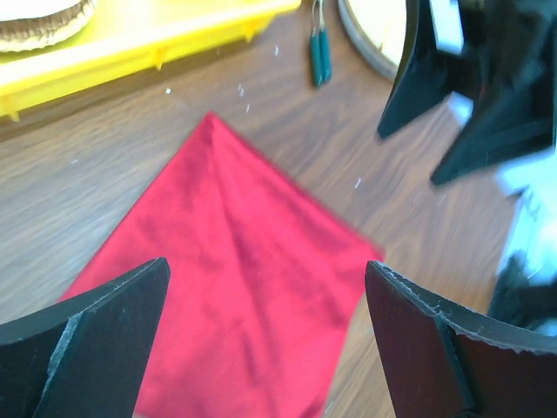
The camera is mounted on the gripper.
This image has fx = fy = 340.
my fingertips and the red cloth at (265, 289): how far apart, in centimetres? Round it. 18
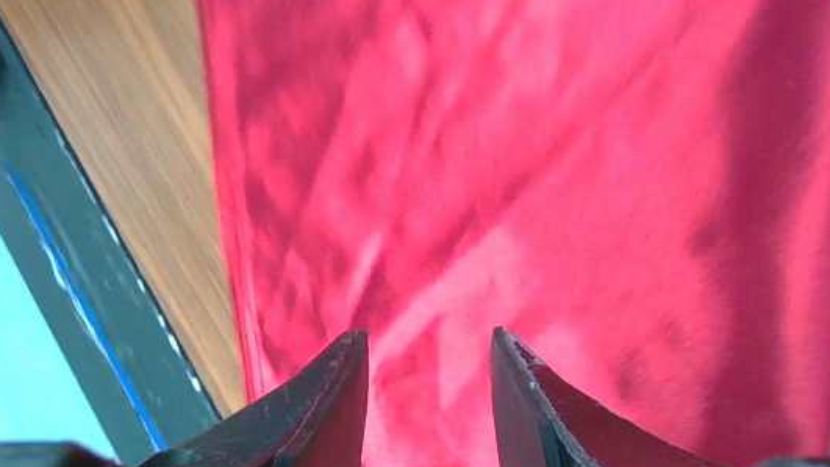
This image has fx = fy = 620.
my fingertips and the red cloth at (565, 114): how far apart, in centimetres? Round it. 8
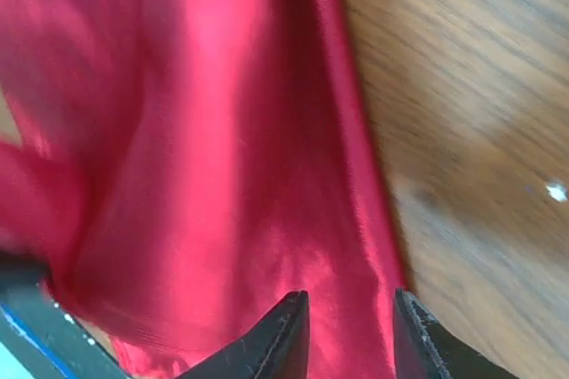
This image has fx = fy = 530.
my fingertips and the red cloth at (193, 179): how far apart, in centimetres? Round it. 11
